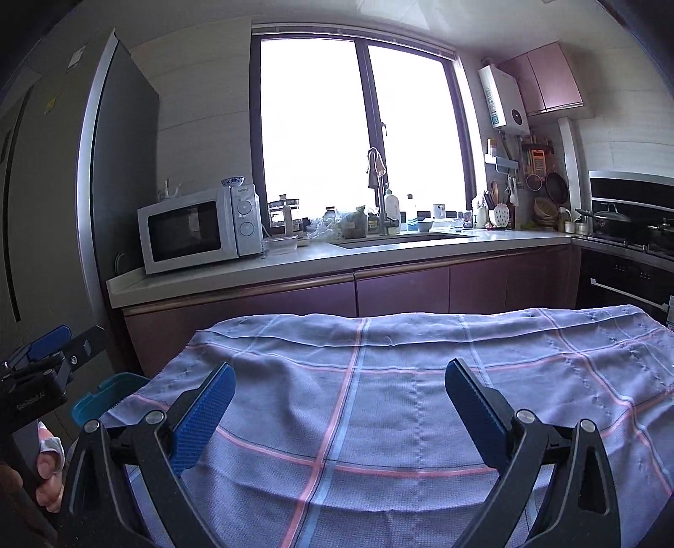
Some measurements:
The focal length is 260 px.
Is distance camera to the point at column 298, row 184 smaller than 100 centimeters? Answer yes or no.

no

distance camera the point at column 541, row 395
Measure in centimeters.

approximately 20.4 centimeters

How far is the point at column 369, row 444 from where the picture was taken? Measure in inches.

approximately 7.9 inches

